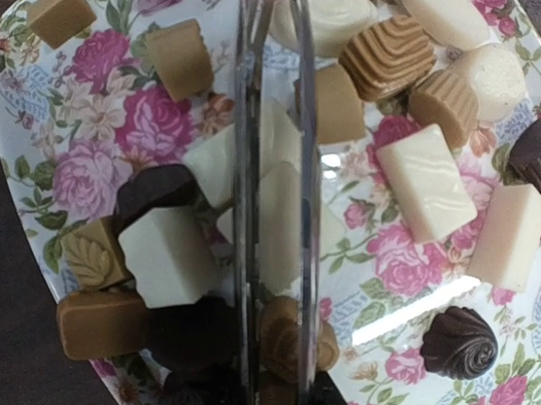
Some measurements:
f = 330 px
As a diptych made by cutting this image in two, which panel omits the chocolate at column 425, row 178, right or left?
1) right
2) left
2
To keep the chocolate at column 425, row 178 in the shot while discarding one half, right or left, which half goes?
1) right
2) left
2
